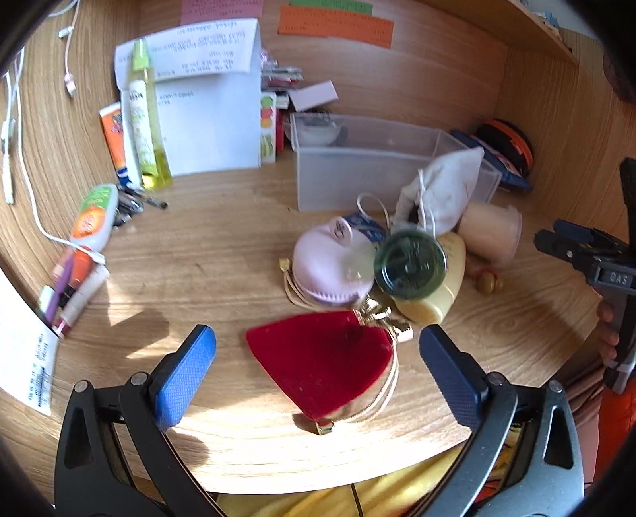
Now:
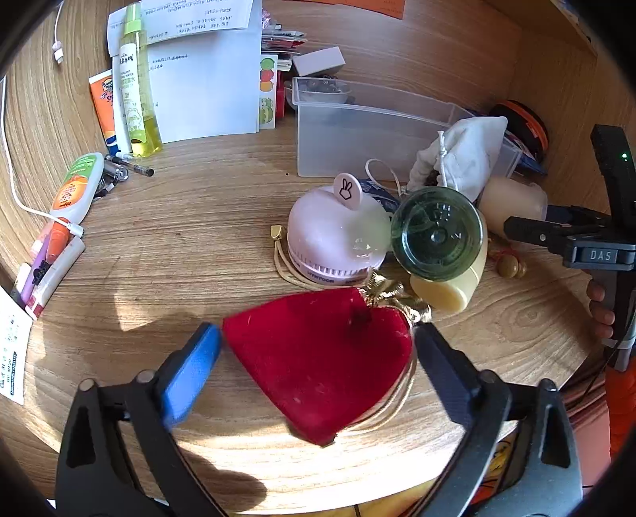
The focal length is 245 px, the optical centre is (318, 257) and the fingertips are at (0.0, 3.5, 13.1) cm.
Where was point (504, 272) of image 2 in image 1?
[482, 288]
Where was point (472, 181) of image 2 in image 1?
[449, 212]
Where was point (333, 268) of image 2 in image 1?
[331, 293]
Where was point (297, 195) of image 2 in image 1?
[299, 230]
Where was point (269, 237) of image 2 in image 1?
[277, 269]
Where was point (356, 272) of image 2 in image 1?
[350, 296]
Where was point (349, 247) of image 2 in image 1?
[344, 276]
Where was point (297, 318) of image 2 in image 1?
[305, 334]
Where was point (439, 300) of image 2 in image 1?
[419, 316]
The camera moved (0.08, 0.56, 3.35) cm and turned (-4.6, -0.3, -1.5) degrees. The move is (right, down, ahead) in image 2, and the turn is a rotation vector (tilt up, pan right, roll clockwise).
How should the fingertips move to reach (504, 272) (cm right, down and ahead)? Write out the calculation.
In image 1: (482, 288)
Lens distortion: too large to triangulate
Depth ~ 15.7 cm
Right of the camera ~ 15.3 cm
Down from the camera ~ 1.2 cm
Offset = (right, down, depth) - fingertips = (15.3, 1.2, 15.7) - (0.0, 3.5, 13.1) = (15.3, -2.3, 2.6) cm
Between the fingers? no
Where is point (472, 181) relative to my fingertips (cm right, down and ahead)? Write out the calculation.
In image 1: (449, 212)
Lens distortion: too large to triangulate
Depth ~ 14.5 cm
Right of the camera ~ 11.2 cm
Down from the camera ~ -5.5 cm
Offset = (right, down, depth) - fingertips = (11.2, -5.5, 14.5) - (0.0, 3.5, 13.1) = (11.2, -9.0, 1.4) cm
Between the fingers? no
